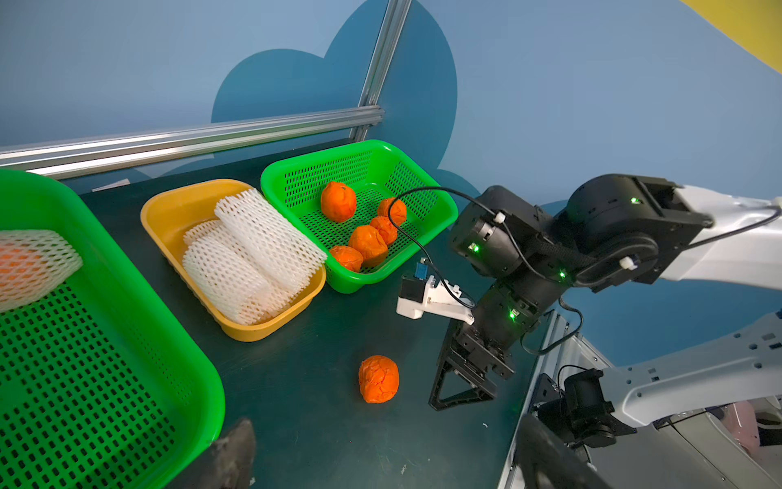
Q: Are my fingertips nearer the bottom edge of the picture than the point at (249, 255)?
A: yes
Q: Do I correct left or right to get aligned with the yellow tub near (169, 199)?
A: left
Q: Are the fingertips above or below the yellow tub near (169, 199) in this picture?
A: below
